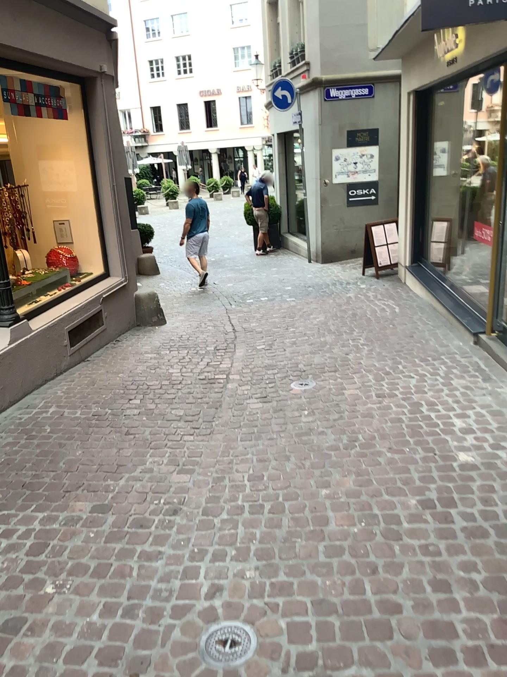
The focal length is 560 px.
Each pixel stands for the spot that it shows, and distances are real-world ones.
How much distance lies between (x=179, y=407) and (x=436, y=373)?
2.05 metres

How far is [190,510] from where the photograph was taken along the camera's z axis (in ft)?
9.28

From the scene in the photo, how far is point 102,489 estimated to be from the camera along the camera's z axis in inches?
120

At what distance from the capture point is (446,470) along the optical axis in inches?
119

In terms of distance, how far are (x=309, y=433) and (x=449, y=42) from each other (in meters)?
2.43

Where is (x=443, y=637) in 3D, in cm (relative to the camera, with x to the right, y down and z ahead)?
(66, 105, 193)

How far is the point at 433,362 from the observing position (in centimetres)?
472

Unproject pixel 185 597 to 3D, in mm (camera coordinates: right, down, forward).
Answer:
(-267, 1053, 2221)

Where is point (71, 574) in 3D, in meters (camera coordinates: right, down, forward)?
(-0.77, 1.03, 2.38)

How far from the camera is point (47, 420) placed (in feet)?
13.2

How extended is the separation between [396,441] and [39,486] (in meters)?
2.08

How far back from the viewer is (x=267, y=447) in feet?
11.5

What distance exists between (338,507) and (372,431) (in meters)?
0.93

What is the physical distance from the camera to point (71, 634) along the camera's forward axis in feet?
6.77

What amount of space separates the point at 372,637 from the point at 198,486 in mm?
1334

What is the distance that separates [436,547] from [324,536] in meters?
0.47

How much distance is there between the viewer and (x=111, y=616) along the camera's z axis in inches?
84.4

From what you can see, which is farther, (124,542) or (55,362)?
(55,362)

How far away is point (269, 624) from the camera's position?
2.05 metres
